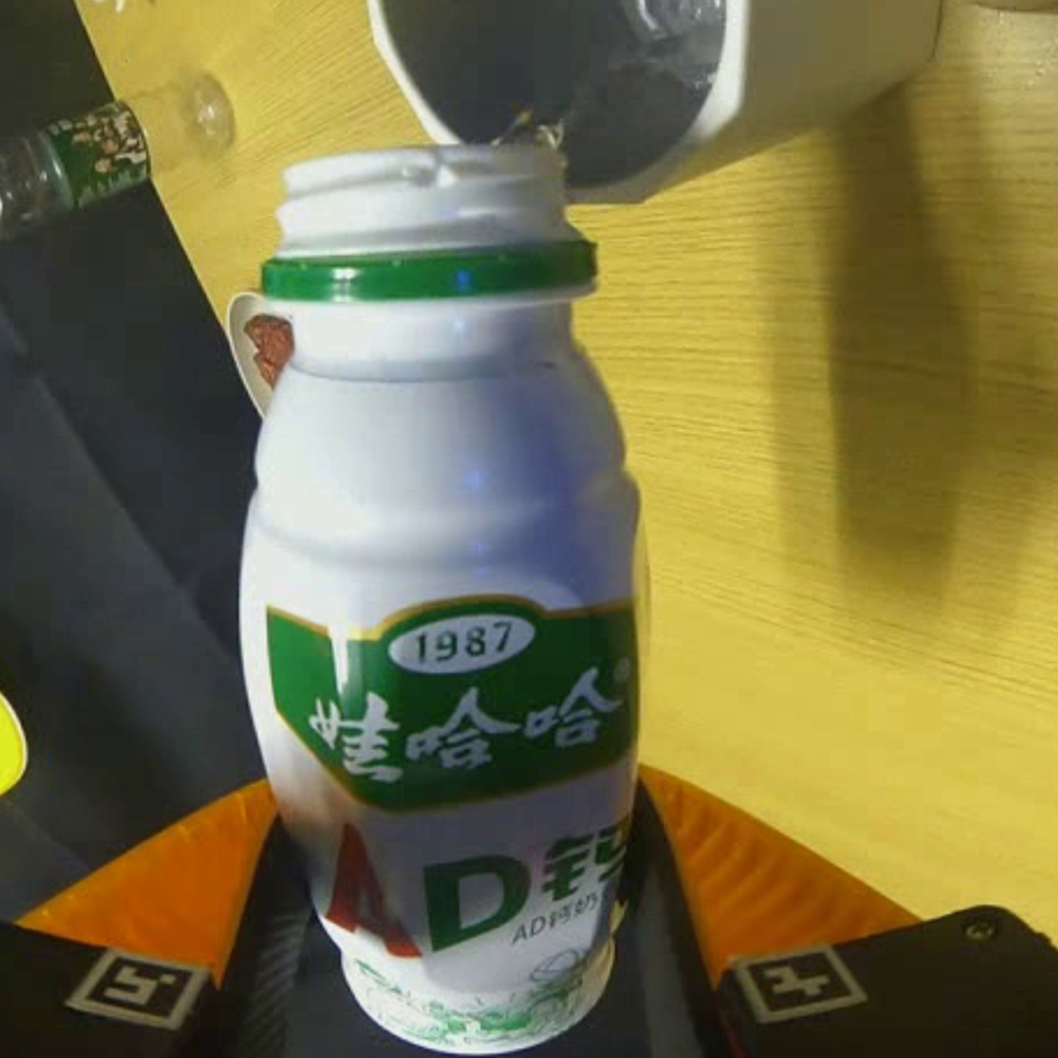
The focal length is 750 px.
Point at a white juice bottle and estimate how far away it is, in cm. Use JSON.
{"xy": [444, 680], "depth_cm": 8.3}
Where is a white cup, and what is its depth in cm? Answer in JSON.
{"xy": [506, 31], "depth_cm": 14.2}
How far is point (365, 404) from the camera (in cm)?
8.1
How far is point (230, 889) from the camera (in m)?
0.091
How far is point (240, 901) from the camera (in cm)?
8.8
